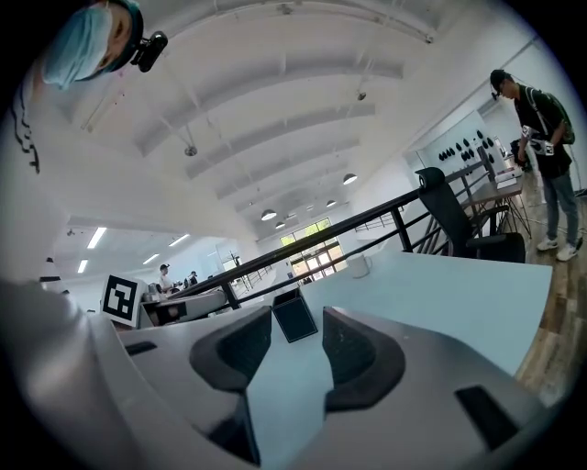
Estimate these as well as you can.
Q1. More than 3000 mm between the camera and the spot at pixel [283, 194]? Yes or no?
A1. yes

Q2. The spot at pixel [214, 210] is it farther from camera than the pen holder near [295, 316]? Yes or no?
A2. yes

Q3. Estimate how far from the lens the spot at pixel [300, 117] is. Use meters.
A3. Depth: 2.865 m.

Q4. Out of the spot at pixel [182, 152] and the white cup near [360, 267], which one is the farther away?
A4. My answer is the spot at pixel [182, 152].

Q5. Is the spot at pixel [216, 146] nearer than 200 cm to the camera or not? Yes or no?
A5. no

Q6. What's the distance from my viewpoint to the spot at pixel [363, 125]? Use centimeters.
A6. Around 364.0 cm.

